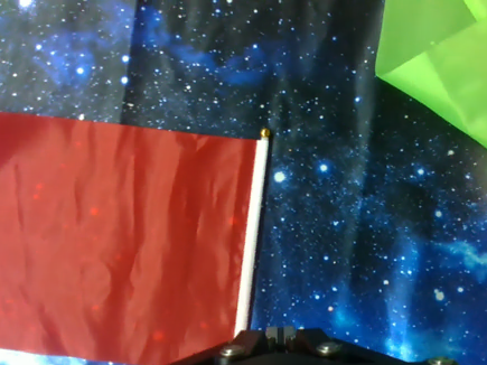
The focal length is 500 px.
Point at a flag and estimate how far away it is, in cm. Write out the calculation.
Position in the image: (93, 216)
Edges: (77, 356), (101, 124)
Apparent size = sqrt((101 - 77)**2 + (356 - 124)**2) = 233 px
Actual size ~ 19.7 cm
Distance from the camera = focal length * actual size / apparent size = 500 * 19.7 / 233 = 42.3 cm
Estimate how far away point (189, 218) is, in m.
0.430
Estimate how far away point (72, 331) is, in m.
0.428
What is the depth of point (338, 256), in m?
0.428
